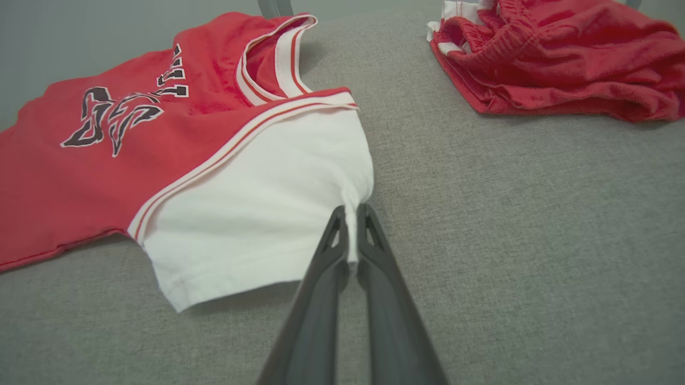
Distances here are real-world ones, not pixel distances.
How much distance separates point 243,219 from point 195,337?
6.9 cm

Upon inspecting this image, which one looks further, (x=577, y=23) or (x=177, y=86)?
(x=177, y=86)

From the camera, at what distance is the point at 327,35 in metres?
0.31

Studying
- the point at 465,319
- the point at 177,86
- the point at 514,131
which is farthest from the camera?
the point at 177,86

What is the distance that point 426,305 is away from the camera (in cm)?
13.5

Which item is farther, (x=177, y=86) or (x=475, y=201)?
(x=177, y=86)

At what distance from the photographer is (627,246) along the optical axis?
0.444 feet

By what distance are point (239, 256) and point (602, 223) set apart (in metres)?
0.20

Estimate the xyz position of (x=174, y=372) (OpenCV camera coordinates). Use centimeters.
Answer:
(-8.8, 9.5, 13.3)

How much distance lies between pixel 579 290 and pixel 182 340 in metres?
0.21

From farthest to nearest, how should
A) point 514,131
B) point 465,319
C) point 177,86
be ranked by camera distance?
point 177,86, point 514,131, point 465,319

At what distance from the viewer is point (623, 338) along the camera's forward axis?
0.380 ft

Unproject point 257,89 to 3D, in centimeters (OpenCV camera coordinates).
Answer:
(-7.5, -9.2, 23.5)

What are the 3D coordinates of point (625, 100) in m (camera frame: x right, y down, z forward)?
(0.196, -0.063, 0.171)

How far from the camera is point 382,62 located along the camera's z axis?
0.828 ft

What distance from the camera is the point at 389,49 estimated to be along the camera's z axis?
0.27m

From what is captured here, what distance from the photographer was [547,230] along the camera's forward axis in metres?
0.14

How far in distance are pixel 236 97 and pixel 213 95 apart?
2.0 centimetres

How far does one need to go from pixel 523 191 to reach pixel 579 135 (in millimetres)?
67

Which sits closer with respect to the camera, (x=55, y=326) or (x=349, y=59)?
(x=55, y=326)

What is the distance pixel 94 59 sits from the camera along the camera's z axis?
1.927ft

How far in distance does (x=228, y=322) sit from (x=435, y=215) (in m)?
0.13

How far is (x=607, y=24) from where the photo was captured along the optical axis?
0.532ft
